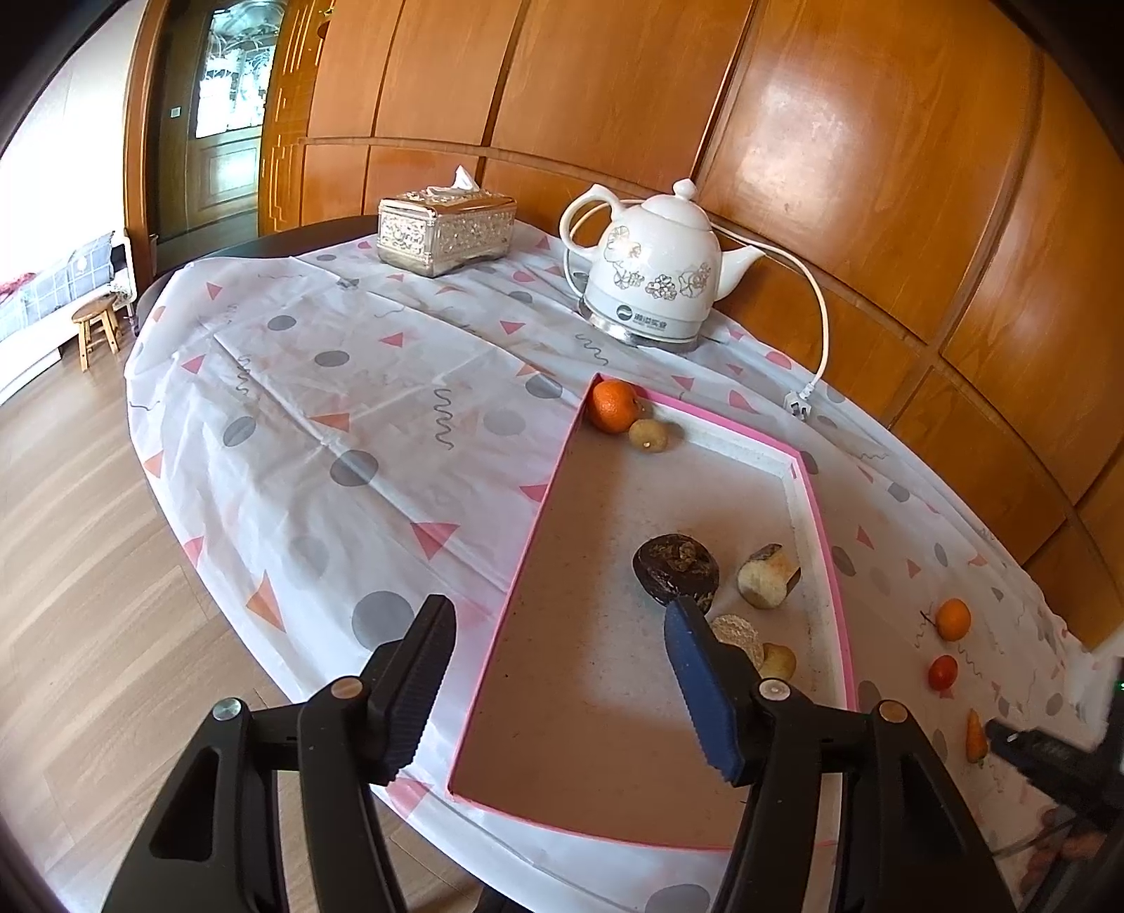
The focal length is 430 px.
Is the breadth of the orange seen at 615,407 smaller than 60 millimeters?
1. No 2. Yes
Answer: 2. Yes
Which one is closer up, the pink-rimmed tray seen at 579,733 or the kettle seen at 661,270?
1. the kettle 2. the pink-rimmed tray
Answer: 2. the pink-rimmed tray
